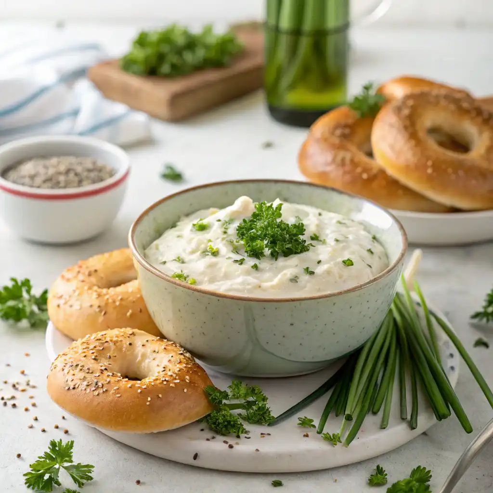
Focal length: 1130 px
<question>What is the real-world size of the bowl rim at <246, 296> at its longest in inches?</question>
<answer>6.6</answer>
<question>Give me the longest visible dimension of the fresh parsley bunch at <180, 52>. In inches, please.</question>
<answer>5.2</answer>
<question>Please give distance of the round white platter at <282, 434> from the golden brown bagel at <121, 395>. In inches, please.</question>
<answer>3.8</answer>
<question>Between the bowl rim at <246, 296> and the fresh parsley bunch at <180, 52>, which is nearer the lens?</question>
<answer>bowl rim</answer>
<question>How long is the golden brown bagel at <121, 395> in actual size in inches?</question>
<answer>3.6</answer>
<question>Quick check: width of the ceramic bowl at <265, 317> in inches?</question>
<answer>6.0</answer>
